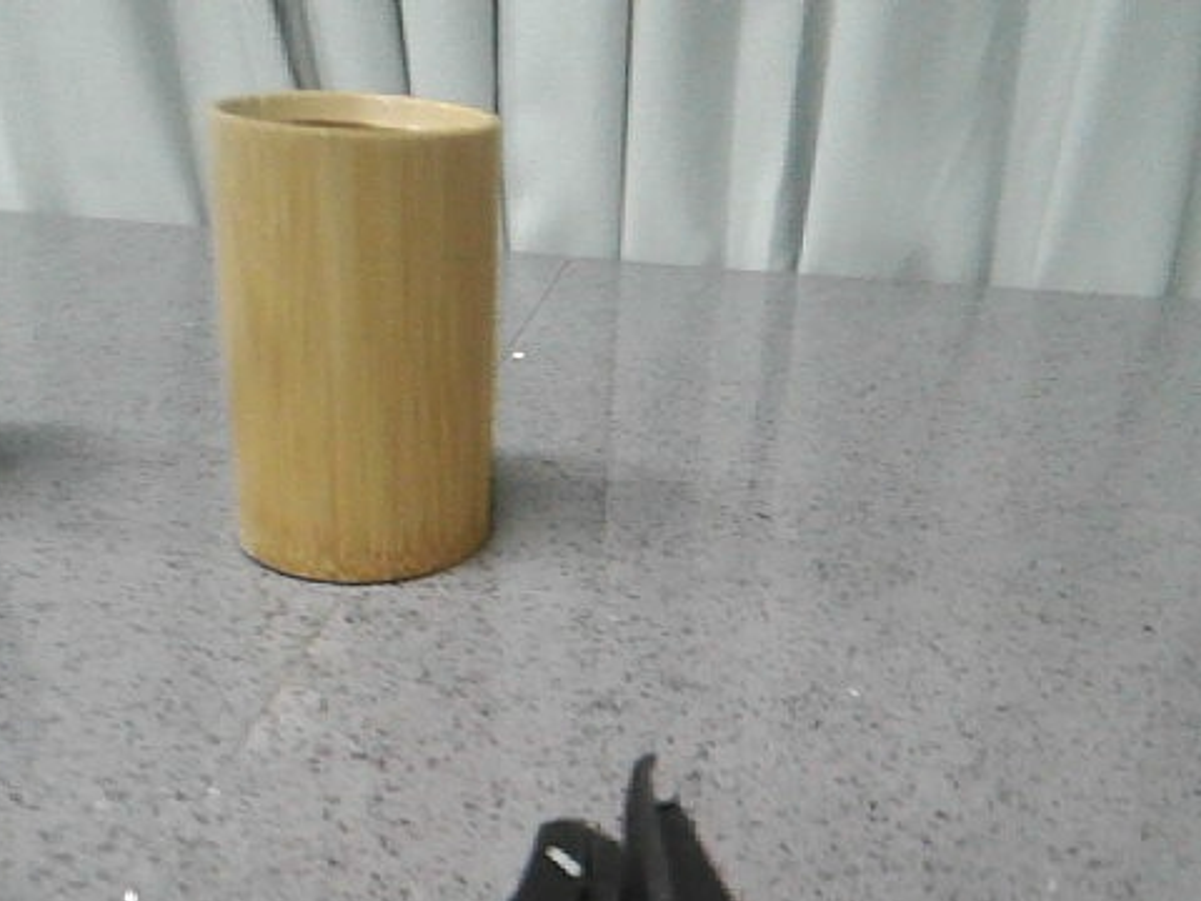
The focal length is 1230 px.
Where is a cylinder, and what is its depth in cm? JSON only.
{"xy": [359, 201], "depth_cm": 31.9}
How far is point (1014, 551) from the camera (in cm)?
41.2
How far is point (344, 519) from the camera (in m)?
0.36
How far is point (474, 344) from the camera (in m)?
0.36
